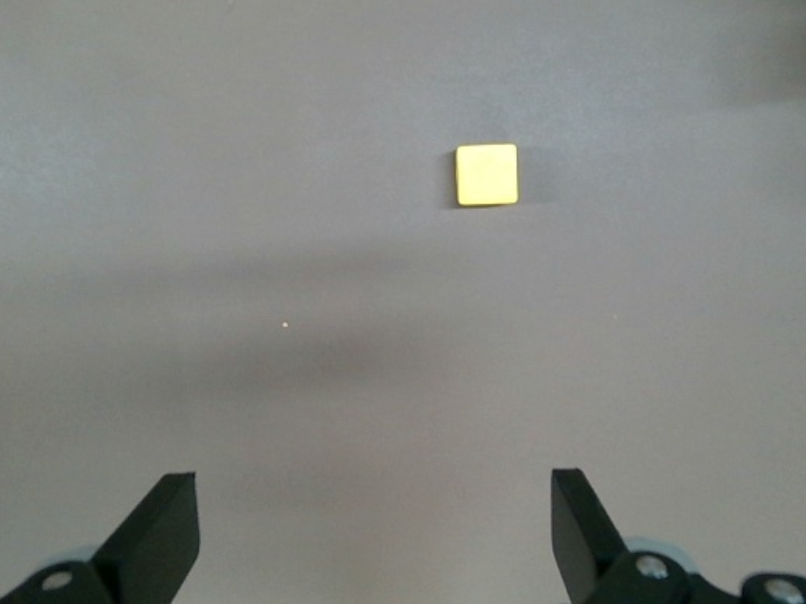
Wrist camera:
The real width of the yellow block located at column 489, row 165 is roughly 5.0 cm.
